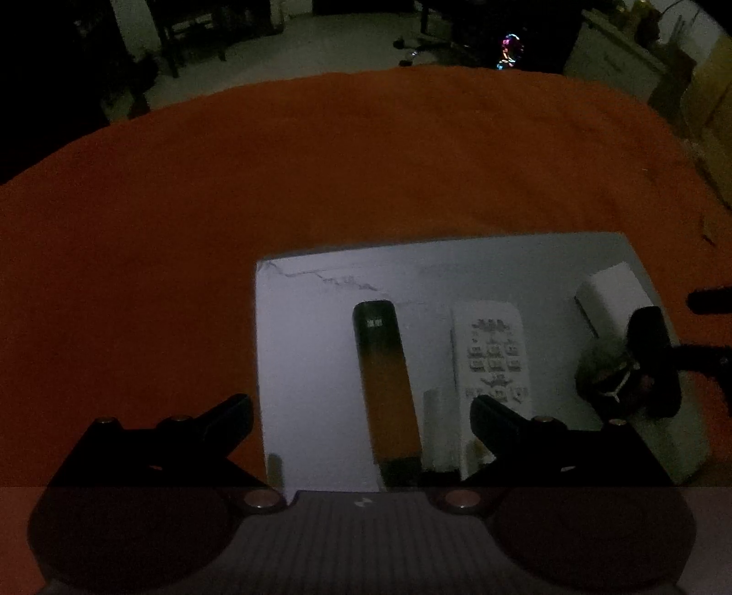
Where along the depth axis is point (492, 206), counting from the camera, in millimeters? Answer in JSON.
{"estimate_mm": 324}
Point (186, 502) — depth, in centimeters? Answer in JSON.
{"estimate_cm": 5.3}
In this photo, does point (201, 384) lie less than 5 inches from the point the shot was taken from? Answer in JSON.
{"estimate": false}
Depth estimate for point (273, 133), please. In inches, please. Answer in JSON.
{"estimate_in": 14.6}
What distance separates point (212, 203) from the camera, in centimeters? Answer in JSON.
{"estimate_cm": 31.8}
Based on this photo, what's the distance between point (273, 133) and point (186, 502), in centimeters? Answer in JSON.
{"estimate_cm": 42.4}
